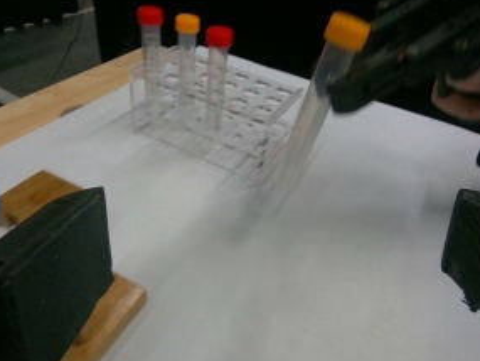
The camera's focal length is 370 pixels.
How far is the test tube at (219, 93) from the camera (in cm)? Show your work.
Real size ≈ 9.1 cm
Opposite edges: (219, 26), (219, 130)
Size in the image = 130 − 26 = 104 px
Depth = focal length × real size / size in the image = 370 × 9.1 / 104 = 32.4 cm
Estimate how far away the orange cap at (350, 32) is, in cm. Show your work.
Real size ≈ 2.1 cm
Opposite edges: (328, 22), (366, 40)
Size in the image = √((366 − 328)² + (40 − 22)²) = 42 px
Depth = focal length × real size / size in the image = 370 × 2.1 / 42 = 18.5 cm
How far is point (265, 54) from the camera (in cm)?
114.1
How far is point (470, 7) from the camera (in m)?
0.205
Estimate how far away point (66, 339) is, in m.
0.073
